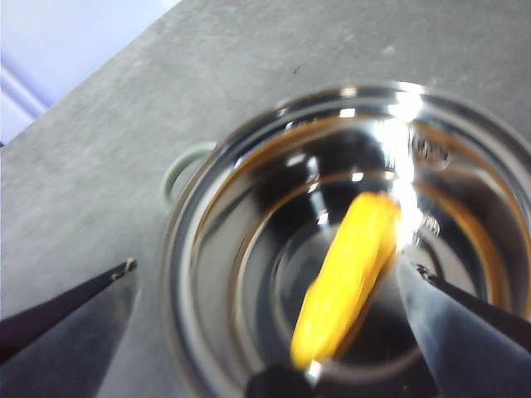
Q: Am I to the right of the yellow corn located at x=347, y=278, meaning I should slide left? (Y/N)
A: N
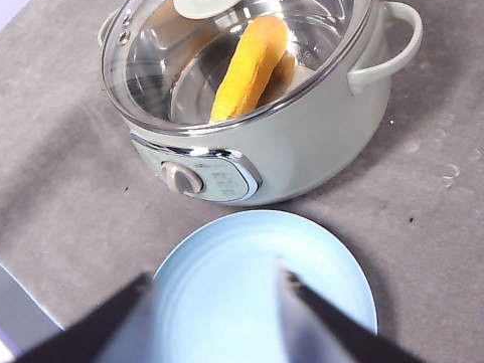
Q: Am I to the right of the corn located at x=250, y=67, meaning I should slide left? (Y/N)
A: N
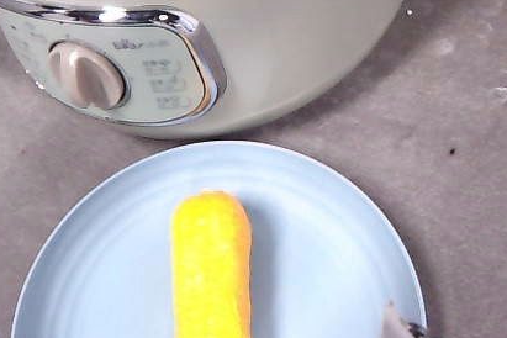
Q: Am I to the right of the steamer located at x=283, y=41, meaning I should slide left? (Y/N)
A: N
